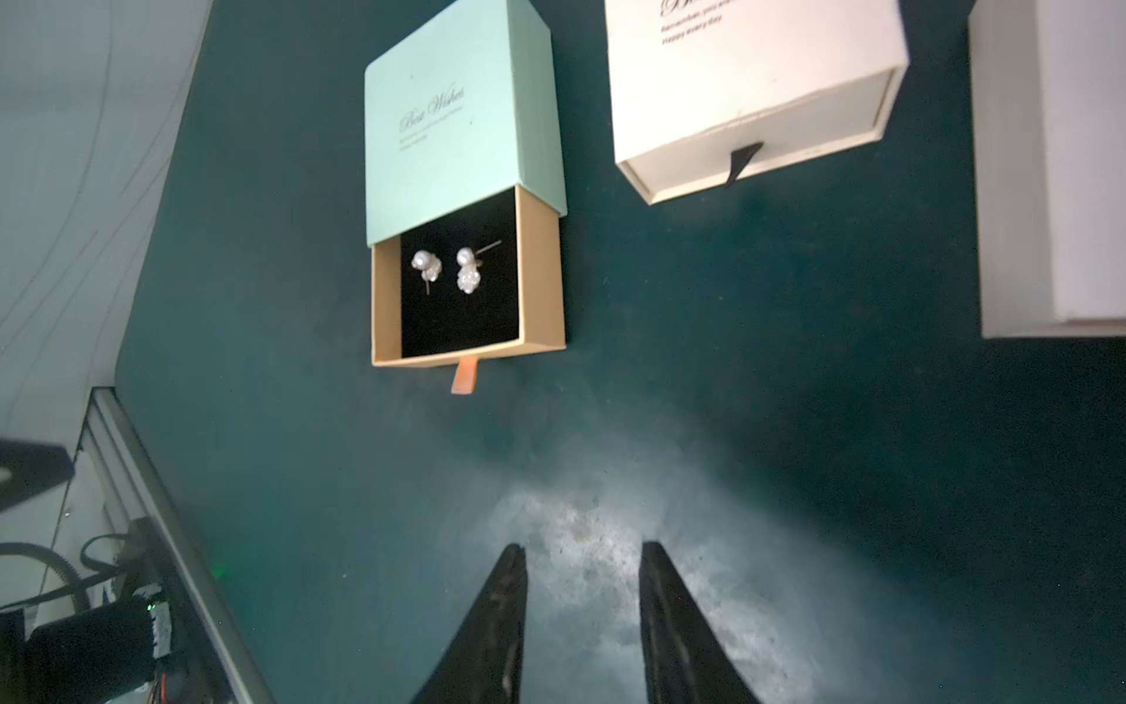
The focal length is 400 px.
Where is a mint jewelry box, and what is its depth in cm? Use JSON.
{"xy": [463, 155], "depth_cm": 16.8}
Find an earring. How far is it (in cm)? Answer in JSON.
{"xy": [424, 262], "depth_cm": 18.3}
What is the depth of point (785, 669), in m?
0.131
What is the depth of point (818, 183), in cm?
13.9
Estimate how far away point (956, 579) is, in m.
0.114
